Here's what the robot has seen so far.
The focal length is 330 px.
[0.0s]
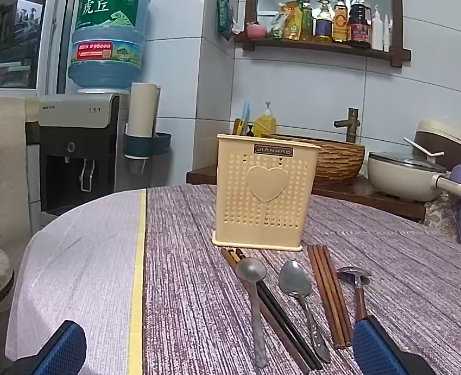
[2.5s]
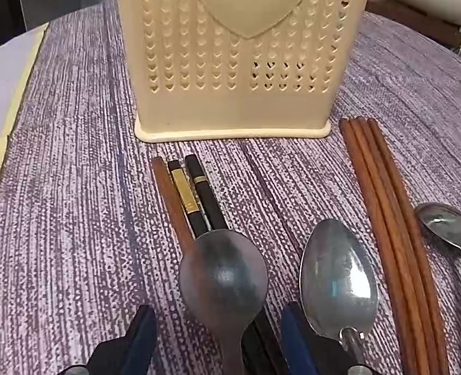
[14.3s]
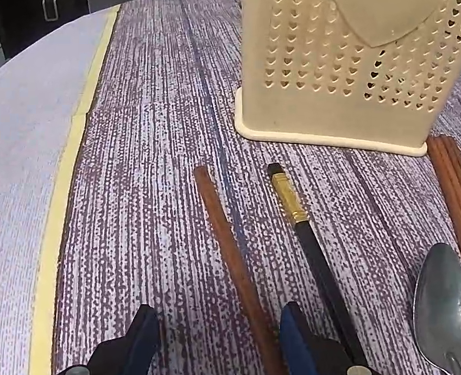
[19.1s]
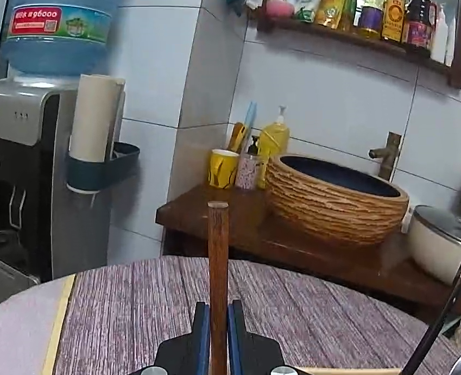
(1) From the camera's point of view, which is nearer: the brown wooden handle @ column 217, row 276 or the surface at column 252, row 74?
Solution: The brown wooden handle @ column 217, row 276
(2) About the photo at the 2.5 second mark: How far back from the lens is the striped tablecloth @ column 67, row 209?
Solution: 6.5in
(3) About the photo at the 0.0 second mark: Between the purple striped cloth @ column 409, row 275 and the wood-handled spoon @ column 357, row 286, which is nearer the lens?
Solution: The wood-handled spoon
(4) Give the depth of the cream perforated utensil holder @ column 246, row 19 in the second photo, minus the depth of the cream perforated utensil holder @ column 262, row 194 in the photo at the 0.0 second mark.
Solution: -11.8in
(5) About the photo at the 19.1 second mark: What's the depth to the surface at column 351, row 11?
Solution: 34.8in
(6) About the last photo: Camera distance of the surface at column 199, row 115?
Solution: 34.6in
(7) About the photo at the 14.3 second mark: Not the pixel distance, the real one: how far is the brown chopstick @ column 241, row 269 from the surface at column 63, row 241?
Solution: 3.4in
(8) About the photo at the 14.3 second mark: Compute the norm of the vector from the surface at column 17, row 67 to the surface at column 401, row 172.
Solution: 14.5in
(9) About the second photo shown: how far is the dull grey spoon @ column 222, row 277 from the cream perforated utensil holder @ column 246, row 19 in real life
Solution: 4.9in
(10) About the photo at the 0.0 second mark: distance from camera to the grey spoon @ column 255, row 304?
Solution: 12.1in
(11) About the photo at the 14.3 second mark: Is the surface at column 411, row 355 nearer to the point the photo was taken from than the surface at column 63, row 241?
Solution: Yes
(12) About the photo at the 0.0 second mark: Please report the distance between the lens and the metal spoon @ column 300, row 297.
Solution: 13.1in
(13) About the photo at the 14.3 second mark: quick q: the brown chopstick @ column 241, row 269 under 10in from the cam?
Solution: Yes
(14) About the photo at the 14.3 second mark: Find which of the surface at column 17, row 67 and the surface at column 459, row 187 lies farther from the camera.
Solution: The surface at column 17, row 67
